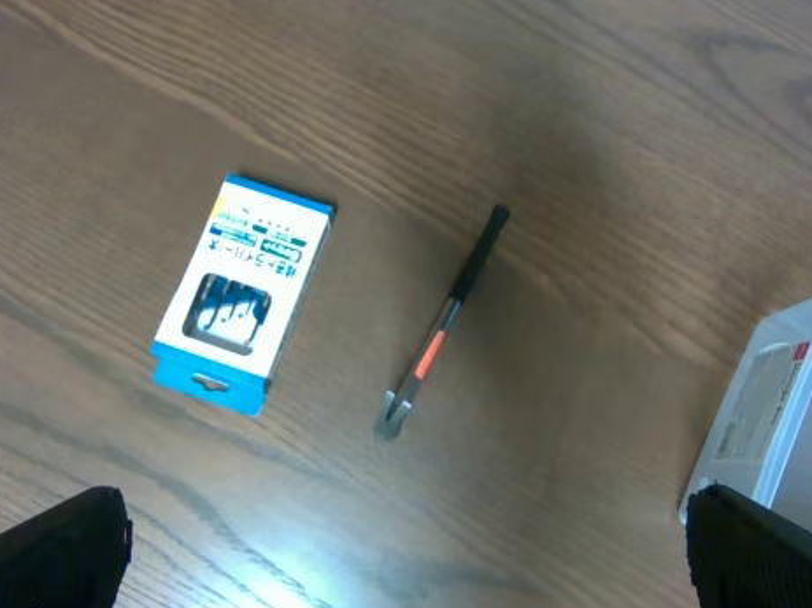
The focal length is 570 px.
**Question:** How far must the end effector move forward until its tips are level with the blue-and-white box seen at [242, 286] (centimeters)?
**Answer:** 27.4 centimeters.

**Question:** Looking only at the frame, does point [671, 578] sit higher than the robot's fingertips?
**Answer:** No.

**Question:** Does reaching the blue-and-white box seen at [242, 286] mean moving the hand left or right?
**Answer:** Left.

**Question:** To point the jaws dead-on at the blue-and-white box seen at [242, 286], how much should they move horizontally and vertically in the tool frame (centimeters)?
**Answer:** 11.1 centimeters to the left and 8.0 centimeters down.

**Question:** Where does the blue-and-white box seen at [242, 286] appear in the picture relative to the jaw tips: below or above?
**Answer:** Above.

